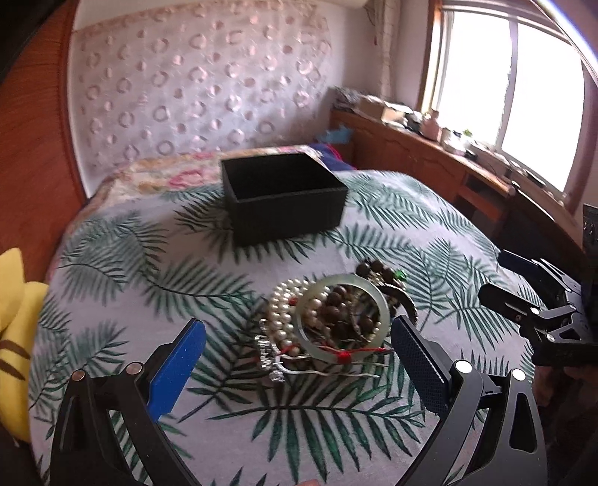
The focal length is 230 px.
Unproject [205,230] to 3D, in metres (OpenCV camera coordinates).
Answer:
(-0.113, -0.029, 0.261)

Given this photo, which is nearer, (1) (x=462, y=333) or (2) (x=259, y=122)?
(1) (x=462, y=333)

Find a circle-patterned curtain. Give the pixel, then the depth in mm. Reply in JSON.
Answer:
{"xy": [194, 82], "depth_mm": 1351}

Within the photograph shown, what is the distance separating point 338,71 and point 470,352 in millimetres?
2434

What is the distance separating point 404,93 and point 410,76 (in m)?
0.193

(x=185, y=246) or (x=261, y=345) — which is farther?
(x=185, y=246)

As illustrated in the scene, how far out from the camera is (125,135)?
4.424 ft

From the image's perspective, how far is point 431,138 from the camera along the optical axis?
1332 mm

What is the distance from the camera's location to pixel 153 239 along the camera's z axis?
24.2 cm

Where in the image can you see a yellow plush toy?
(15, 299)

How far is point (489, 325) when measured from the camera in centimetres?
18.7

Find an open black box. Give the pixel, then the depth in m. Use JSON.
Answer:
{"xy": [284, 198], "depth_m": 0.220}

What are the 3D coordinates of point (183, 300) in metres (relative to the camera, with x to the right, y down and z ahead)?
(-0.104, 0.041, 0.187)

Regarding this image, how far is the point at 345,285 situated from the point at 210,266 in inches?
5.21

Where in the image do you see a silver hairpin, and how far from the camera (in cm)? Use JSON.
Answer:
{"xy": [318, 372], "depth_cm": 14.3}

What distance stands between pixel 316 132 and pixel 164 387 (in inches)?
93.66

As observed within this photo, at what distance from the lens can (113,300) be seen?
0.171 meters

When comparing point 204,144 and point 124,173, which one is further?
point 204,144

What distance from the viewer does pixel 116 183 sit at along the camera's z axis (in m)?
0.858

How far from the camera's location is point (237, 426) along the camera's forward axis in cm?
11.7

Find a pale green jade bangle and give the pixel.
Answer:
[383, 312]

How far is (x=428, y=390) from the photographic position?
0.210ft

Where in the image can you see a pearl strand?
(281, 313)
